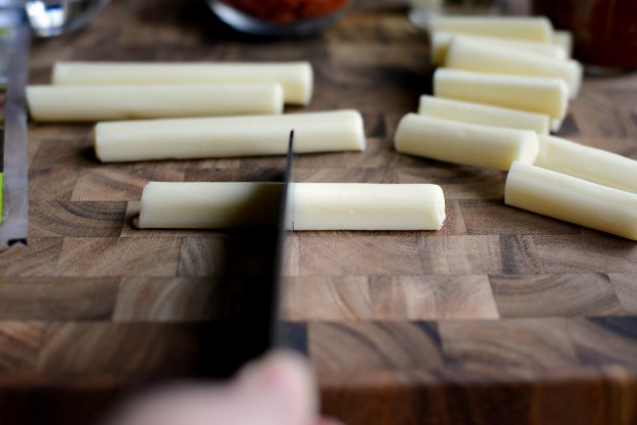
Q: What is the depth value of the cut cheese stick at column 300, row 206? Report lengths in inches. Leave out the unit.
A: 17.4
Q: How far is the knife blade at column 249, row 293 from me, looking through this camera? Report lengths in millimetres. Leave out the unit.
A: 419
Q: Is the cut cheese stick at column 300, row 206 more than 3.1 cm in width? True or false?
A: False.
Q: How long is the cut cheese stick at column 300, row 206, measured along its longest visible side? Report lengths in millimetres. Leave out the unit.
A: 108
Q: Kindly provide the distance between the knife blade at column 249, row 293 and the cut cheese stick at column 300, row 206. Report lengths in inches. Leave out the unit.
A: 1.6
